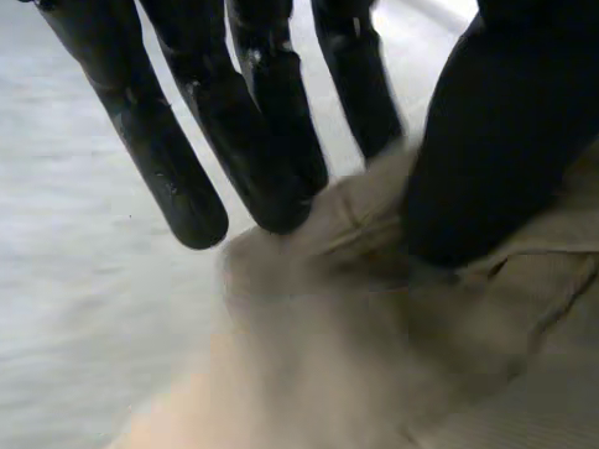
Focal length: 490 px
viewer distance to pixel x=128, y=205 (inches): 33.3
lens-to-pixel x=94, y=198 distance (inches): 32.7
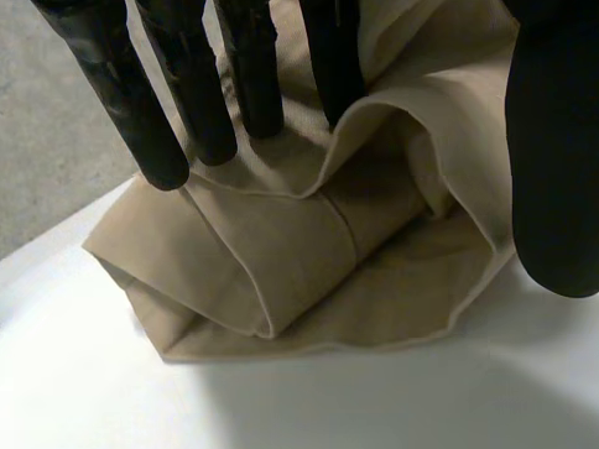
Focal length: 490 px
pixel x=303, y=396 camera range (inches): 5.3
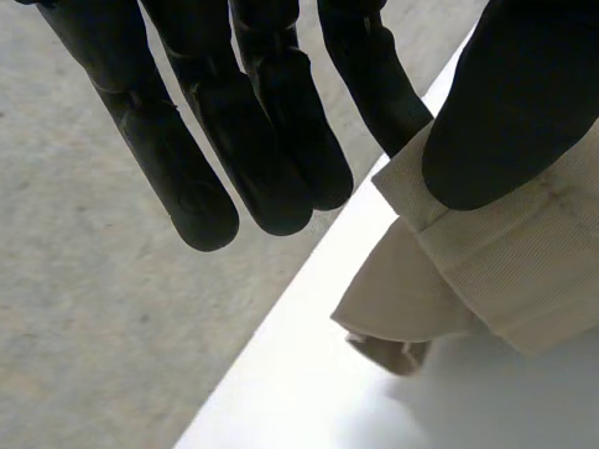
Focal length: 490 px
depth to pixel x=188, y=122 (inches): 20.6
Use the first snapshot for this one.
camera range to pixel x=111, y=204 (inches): 32.8
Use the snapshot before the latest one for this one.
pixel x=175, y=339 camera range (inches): 7.3
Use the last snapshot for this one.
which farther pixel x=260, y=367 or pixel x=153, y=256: pixel x=153, y=256
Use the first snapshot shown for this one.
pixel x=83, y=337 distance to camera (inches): 25.6
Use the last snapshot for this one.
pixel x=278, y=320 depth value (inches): 18.6
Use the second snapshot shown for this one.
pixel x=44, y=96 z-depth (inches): 21.1
